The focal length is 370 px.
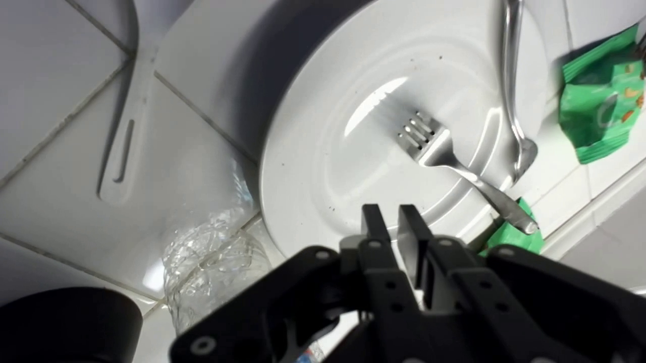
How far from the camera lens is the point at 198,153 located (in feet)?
0.656

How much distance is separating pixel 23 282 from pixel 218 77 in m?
0.152

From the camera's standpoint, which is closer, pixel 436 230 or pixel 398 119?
pixel 398 119

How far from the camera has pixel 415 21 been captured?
189 mm

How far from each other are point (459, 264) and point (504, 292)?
0.020 metres

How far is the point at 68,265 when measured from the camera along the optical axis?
0.668ft

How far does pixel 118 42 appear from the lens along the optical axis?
0.159m

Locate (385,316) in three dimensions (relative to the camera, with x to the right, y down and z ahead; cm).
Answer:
(1.4, 3.1, 8.5)

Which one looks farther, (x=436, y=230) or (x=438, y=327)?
(x=436, y=230)

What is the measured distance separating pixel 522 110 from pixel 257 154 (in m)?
0.184

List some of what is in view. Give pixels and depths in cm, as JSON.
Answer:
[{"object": "silver fork", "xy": [469, 176], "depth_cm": 28.0}, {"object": "black cup", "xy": [70, 327], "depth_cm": 19.7}, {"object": "white plate", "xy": [347, 176], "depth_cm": 24.1}, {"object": "green packet", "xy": [600, 108], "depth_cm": 28.1}]

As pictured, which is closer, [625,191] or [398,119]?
[398,119]

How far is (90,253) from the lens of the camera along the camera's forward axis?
0.672 feet

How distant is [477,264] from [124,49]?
0.165 m

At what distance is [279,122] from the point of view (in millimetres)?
186

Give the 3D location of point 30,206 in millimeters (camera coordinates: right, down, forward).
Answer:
(-143, 11, 180)

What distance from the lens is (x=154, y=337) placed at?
0.839 ft

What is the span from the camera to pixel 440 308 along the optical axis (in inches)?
4.58
